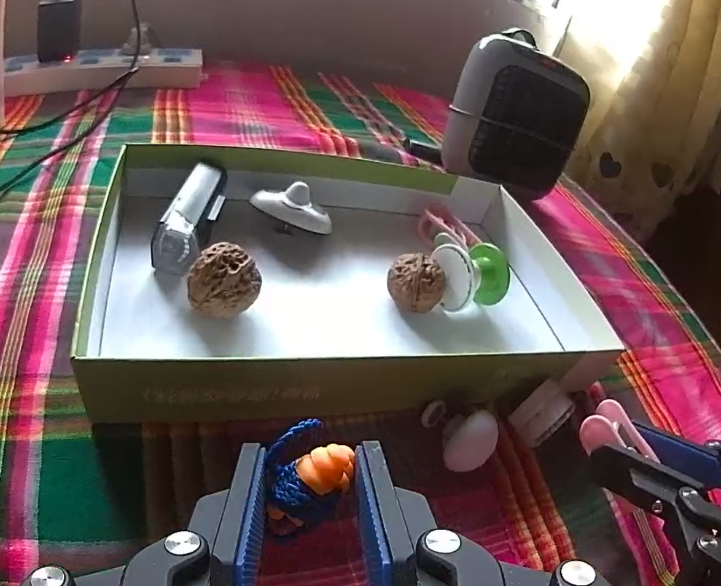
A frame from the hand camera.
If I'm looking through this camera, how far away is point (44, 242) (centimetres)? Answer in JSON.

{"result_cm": 18.4}

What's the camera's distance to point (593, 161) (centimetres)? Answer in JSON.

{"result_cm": 73.8}

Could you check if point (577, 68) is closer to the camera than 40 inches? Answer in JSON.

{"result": true}

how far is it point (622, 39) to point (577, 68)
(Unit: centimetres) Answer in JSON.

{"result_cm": 11.9}

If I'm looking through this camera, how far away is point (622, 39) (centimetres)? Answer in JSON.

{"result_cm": 60.9}

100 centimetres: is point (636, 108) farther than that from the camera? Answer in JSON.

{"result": false}

